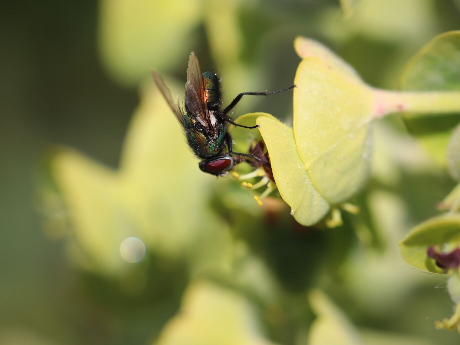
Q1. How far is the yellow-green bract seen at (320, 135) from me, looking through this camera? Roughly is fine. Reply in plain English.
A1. Approximately 62 mm.

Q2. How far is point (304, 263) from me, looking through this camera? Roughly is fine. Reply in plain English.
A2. Approximately 82 mm.

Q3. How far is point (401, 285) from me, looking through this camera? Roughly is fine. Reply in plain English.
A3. Approximately 86 mm.

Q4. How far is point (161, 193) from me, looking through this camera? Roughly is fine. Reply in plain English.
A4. Approximately 90 mm.

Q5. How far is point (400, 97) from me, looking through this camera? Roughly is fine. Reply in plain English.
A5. Approximately 68 mm.

